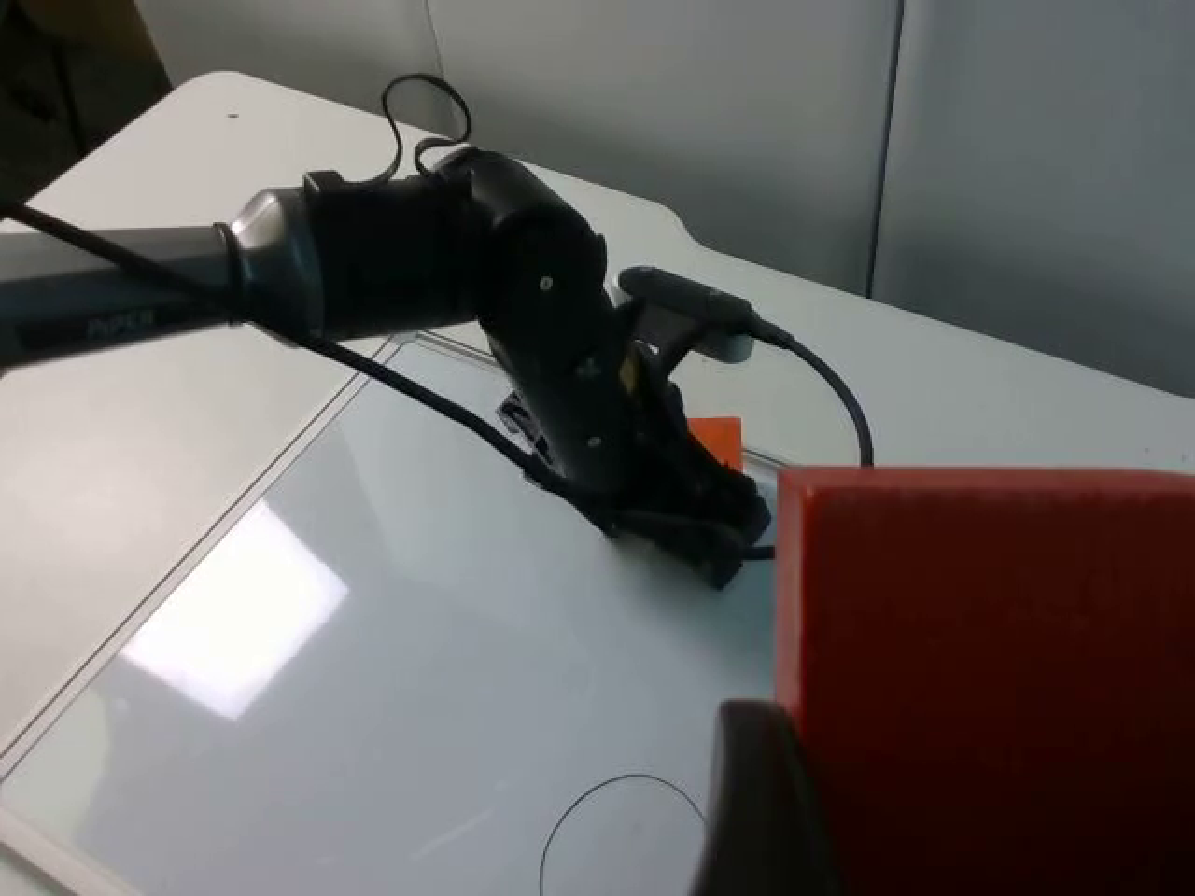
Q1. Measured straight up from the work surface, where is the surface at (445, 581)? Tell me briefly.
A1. Relative to the work surface, the height of the surface at (445, 581) is 0 mm.

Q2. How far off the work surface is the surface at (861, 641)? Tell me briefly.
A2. Relative to the work surface, the height of the surface at (861, 641) is 440 mm.

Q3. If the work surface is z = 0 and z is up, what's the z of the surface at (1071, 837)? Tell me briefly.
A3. Relative to the work surface, the height of the surface at (1071, 837) is 428 mm.

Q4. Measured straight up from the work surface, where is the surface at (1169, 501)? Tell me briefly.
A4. Measured up from the work surface, the surface at (1169, 501) is at 448 mm.

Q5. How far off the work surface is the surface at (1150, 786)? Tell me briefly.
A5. Relative to the work surface, the height of the surface at (1150, 786) is 431 mm.

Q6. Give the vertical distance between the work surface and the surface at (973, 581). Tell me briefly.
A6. The surface at (973, 581) is 444 mm above the work surface.

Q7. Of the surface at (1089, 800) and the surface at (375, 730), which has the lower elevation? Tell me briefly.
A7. Of the surface at (1089, 800) and the surface at (375, 730), the surface at (375, 730) is lower.

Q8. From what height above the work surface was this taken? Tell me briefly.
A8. The lens's height over the work surface is 530 mm.

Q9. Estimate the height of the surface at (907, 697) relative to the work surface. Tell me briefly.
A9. The surface at (907, 697) is 436 mm above the work surface.

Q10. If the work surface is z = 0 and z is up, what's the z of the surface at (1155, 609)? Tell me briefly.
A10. Measured up from the work surface, the surface at (1155, 609) is at 442 mm.

